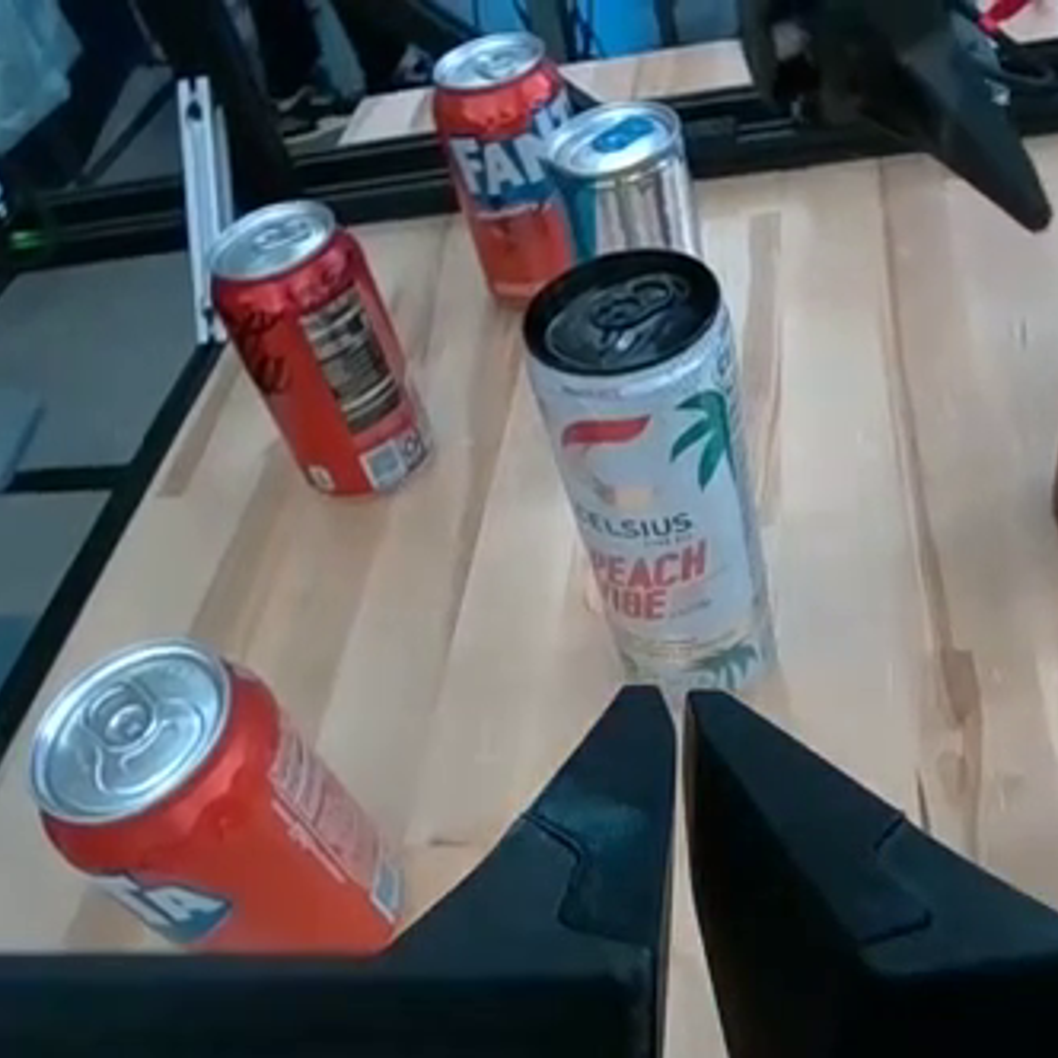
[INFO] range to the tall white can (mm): 283
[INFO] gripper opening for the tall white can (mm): 51
